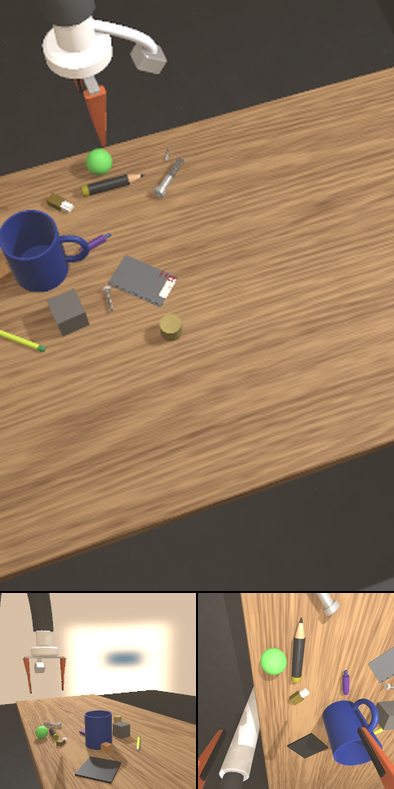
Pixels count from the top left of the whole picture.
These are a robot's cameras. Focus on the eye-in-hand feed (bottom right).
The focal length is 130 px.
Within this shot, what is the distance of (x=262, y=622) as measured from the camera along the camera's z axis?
7.46 inches

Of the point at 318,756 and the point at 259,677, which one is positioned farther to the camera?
the point at 318,756

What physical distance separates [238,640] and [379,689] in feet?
2.775

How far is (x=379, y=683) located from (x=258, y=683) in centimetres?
22.8

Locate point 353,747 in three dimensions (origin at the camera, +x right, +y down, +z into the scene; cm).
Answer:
(11.6, 11.3, 27.2)

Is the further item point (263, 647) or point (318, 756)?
point (318, 756)

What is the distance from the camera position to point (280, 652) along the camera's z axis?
19.0cm

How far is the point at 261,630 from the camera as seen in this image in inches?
7.70

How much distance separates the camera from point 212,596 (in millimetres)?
708

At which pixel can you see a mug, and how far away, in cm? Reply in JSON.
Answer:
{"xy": [345, 729], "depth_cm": 22.5}

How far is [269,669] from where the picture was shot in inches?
7.48

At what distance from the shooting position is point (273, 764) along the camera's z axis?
415 mm

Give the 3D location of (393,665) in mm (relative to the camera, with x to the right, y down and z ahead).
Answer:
(168, -45, 237)

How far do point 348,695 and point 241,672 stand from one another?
0.874 meters

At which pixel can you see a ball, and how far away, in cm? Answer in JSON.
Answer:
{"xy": [273, 661], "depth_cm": 18.4}

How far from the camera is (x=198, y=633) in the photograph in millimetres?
808

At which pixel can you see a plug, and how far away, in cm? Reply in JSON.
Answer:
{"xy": [298, 696], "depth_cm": 25.1}

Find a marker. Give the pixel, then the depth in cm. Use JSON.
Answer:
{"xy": [298, 653], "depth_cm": 20.0}

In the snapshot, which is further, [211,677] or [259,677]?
[211,677]

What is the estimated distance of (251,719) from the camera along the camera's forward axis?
1.801 ft

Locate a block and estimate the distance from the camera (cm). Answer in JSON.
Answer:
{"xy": [392, 715], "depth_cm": 25.4}

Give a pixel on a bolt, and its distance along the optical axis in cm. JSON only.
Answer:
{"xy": [388, 686], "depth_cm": 25.1}

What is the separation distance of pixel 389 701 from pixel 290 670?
8.55 inches
